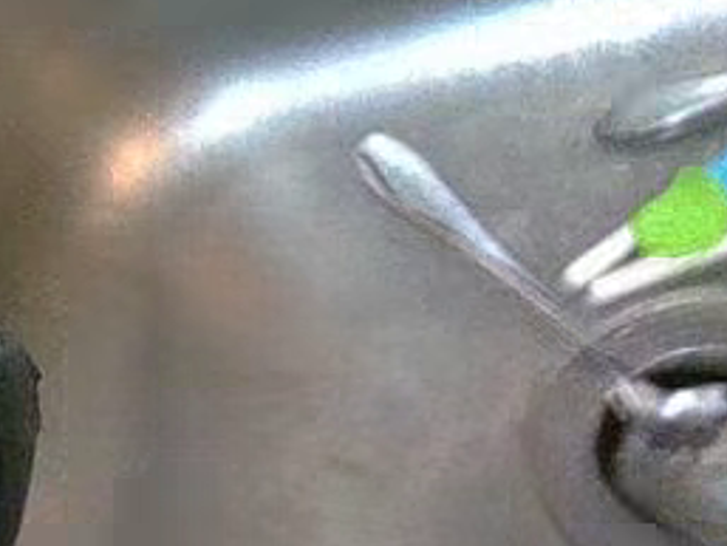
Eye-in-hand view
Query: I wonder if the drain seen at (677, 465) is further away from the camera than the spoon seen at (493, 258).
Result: No
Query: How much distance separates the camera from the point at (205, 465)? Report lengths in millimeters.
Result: Around 319 mm
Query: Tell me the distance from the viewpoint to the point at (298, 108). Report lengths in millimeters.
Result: Around 360 mm
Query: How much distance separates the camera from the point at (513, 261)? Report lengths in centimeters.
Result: Around 32.8 cm
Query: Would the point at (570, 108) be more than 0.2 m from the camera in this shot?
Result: Yes
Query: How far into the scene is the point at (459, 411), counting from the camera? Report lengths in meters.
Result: Around 0.306 m
